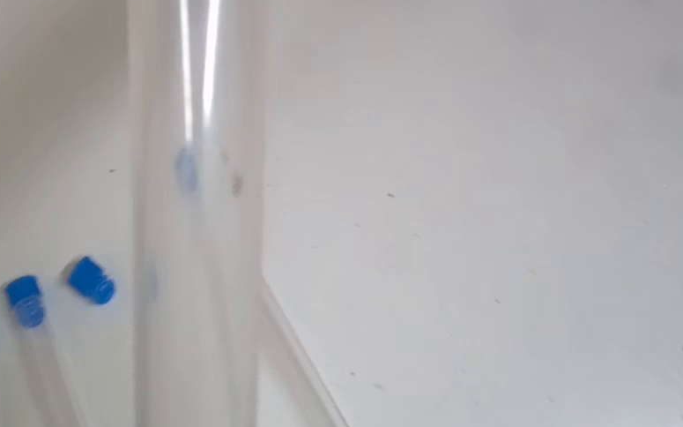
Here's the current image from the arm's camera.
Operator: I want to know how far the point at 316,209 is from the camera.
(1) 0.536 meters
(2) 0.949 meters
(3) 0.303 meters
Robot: 3
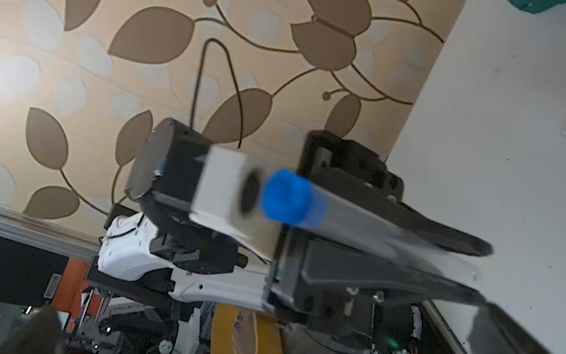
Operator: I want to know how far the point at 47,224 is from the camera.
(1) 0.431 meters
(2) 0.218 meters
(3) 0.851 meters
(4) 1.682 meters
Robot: 3
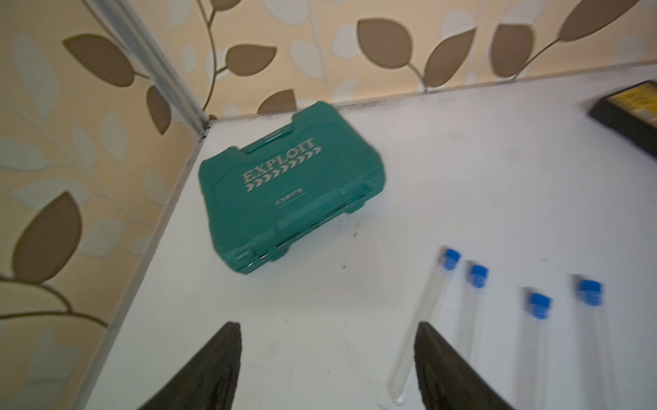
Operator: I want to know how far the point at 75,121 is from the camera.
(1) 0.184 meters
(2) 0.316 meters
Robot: 2
